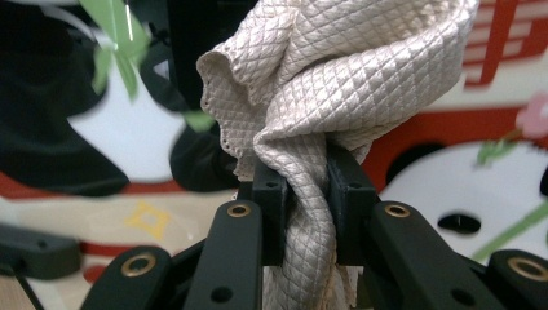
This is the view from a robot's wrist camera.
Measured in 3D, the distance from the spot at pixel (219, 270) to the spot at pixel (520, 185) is fifteen centimetres.
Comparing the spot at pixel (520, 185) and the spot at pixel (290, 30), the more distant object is the spot at pixel (520, 185).
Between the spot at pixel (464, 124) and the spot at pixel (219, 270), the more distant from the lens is the spot at pixel (464, 124).
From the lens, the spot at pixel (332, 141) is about ten centimetres away.
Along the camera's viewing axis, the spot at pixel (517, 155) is thirteen centimetres out.
